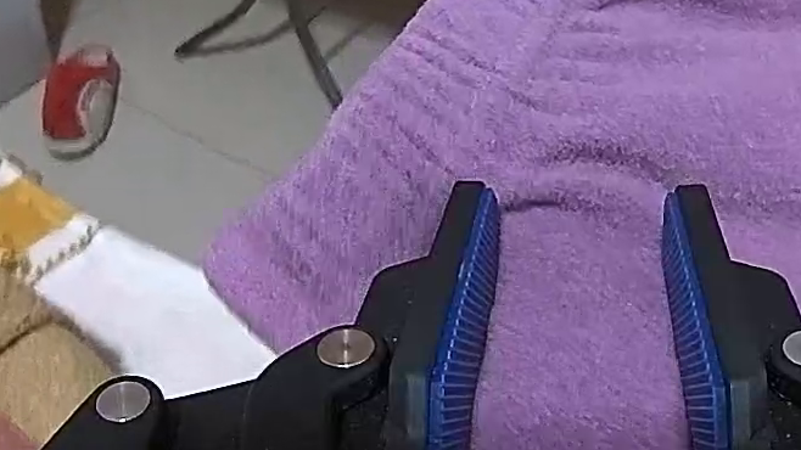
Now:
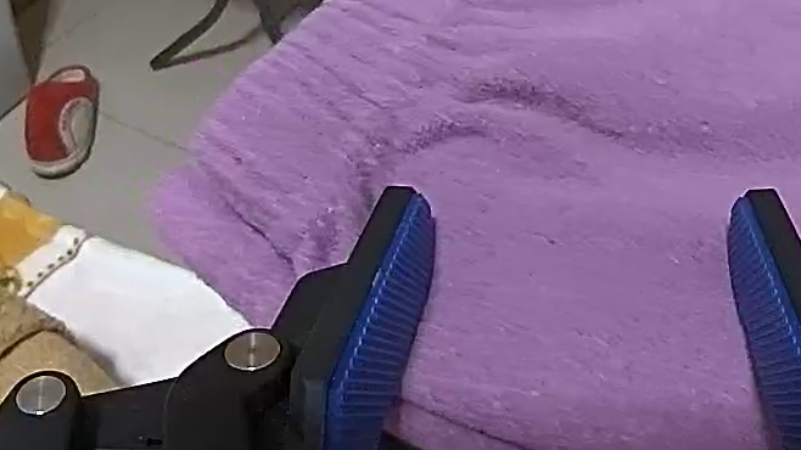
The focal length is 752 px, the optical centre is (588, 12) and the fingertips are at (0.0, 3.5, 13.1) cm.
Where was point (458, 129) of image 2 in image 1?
[535, 197]
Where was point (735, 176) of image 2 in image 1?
out of view
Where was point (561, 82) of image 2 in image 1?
[649, 143]
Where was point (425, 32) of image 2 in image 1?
[504, 84]
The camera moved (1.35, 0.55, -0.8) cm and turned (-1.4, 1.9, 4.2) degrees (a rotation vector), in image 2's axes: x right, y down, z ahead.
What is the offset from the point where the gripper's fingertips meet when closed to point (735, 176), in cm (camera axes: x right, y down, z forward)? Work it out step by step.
In image 1: out of view, so can't triangulate
Depth by eye ≈ 14.0 cm
Right of the camera ≈ 2.8 cm
Down from the camera ≈ 3.2 cm
From the fingertips = (right, down, depth) − fingertips = (2.8, 3.2, 14.0) − (0.0, 3.5, 13.1) = (2.8, -0.3, 0.9) cm
Between the fingers? maybe
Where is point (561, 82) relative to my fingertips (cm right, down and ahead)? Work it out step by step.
In image 1: (649, 143)
Lens distortion: small
With the camera's turn undone = (649, 143) rotated by (1.4, -1.9, -4.2) degrees = (632, 120)
Parallax in x = 632 − 561 = 71 px
Pixels from centre = 632 − 588 = 44 px
Depth = (focal length × move right − pixels from centre × move ahead) ÷ parallax = (752 × 1.35 − 44 × (-0.8)) ÷ 71 = (1015.2 − (-35.2)) ÷ 71 = 1050.4 ÷ 71 = 14.8 cm
Right of the camera = (x − centre x) × depth ÷ focal length = (561 − 588) × 14.8 ÷ 752 = -0.5 cm
Down from the camera = (y − centre y) × depth ÷ focal length = (82 − 12) × 14.8 ÷ 752 = 1.4 cm
From the fingertips = (right, down, depth) − fingertips = (-0.5, 1.4, 14.8) − (0.0, 3.5, 13.1) = (-0.5, -2.1, 1.7) cm
Between the fingers? no
